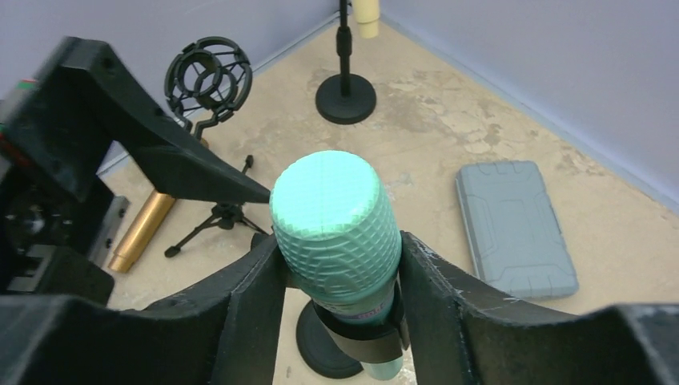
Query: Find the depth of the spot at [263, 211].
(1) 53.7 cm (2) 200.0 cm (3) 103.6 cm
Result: (1) 53.7 cm
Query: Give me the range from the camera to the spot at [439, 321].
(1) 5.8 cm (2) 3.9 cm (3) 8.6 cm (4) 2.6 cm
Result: (3) 8.6 cm
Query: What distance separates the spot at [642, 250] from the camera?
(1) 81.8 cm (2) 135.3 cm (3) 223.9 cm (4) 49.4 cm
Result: (4) 49.4 cm
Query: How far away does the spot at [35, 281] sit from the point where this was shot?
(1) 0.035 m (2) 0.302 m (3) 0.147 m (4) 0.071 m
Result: (3) 0.147 m
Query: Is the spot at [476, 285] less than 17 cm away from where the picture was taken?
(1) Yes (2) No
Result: (1) Yes
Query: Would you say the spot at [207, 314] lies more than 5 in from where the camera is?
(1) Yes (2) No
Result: (2) No
